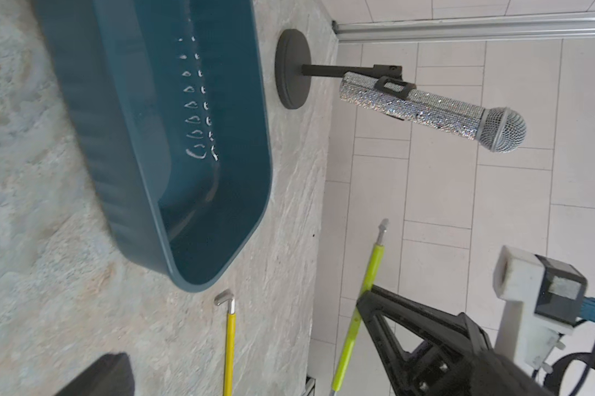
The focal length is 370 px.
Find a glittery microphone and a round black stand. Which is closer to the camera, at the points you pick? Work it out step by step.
Glittery microphone: pixel (494, 125), depth ≈ 41.3 cm
Round black stand: pixel (292, 48), depth ≈ 52.7 cm
Depths: 41.3 < 52.7
Closer to the camera: glittery microphone
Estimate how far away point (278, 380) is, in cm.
60.7
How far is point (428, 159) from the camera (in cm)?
75.1
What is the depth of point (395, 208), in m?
0.77
